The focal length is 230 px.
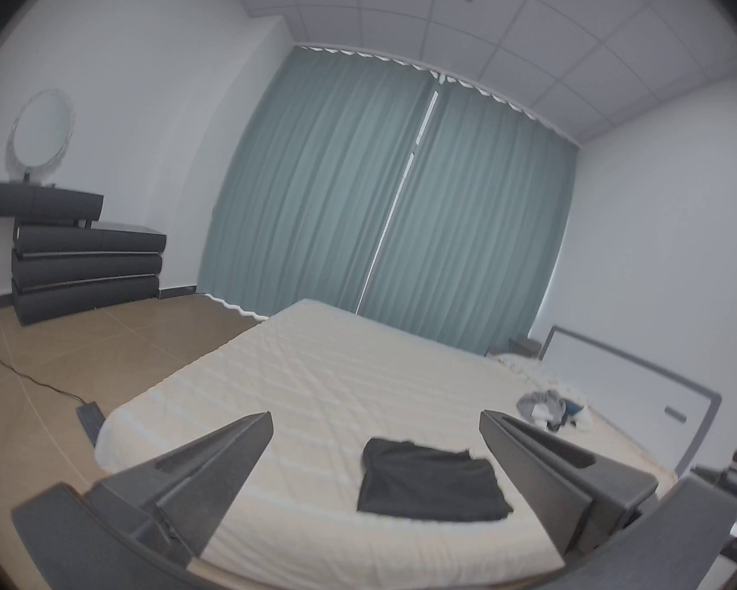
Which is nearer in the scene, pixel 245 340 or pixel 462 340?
pixel 245 340

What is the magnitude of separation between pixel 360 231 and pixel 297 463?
5.806ft

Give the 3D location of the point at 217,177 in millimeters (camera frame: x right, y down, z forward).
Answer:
(-1385, -1094, 1722)

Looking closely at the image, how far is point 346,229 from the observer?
1.890 meters

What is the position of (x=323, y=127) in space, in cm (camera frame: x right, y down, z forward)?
(-41.1, -151.8, 177.2)

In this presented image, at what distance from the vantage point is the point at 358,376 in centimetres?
74.2

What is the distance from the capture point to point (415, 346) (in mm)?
1355

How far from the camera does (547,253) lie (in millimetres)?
1825

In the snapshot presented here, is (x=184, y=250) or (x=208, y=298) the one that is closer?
(x=184, y=250)

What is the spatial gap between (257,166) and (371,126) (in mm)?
1097

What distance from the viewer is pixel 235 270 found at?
196.1cm

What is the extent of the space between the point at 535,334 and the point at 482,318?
0.578 m

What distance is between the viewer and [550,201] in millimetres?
1757

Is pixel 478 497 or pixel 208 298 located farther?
pixel 208 298

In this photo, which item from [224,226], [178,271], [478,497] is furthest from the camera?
[224,226]

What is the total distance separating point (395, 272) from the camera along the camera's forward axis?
1.924m

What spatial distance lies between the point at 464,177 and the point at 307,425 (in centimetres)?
213.7

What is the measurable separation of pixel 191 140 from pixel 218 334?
151.9cm

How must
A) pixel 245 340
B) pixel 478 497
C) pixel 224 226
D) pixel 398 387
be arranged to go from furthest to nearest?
1. pixel 224 226
2. pixel 398 387
3. pixel 245 340
4. pixel 478 497

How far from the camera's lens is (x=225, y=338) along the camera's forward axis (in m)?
1.429

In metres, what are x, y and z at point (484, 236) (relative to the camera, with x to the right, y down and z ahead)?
(1.024, -0.531, 1.846)

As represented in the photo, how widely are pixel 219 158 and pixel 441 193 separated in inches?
79.03

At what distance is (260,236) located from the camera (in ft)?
6.260
